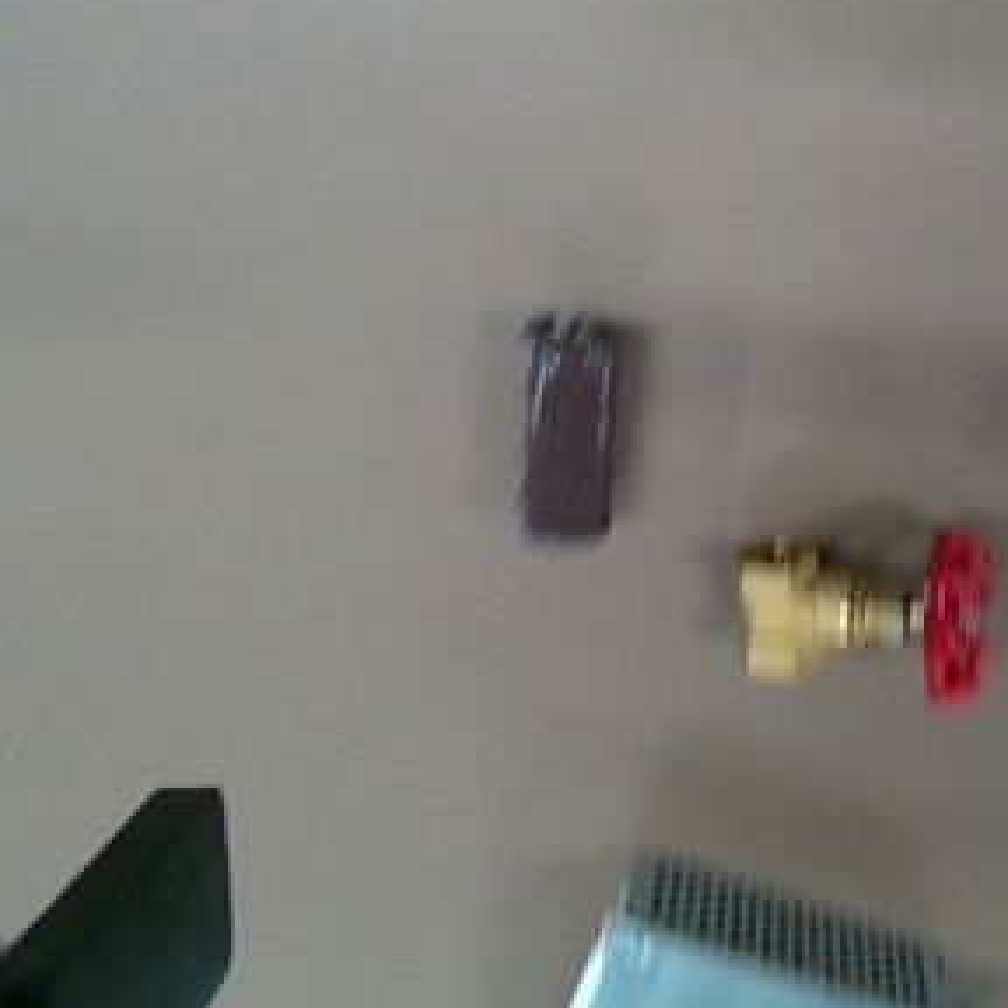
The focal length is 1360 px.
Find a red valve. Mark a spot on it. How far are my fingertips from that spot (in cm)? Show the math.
Where the fingertips would meet: pixel (625, 867), depth ≈ 16.4 cm
Red valve: pixel (960, 551), depth ≈ 38.1 cm
Ahead = object depth − fingertip depth = 38.1 − 16.4 = 21.7 cm
Right of the fingertips ≈ 8.0 cm
Down from the fingertips ≈ -0.7 cm
Total distance = √(ahead² + right² + down²) = √(21.7² + 8.0² + (-0.7)²) = 23.1 cm
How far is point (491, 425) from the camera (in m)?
0.41
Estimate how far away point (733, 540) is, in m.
0.41
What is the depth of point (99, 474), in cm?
41.7
